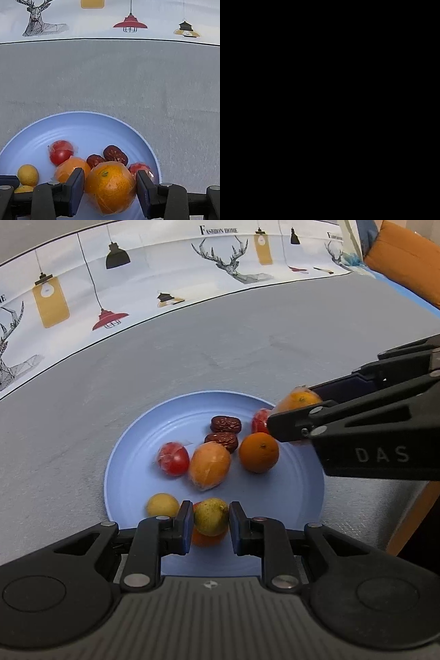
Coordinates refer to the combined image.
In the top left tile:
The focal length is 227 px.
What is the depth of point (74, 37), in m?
0.49
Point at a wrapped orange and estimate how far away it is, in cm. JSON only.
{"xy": [111, 187], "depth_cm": 12.7}
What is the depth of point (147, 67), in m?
0.40
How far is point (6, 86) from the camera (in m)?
0.39
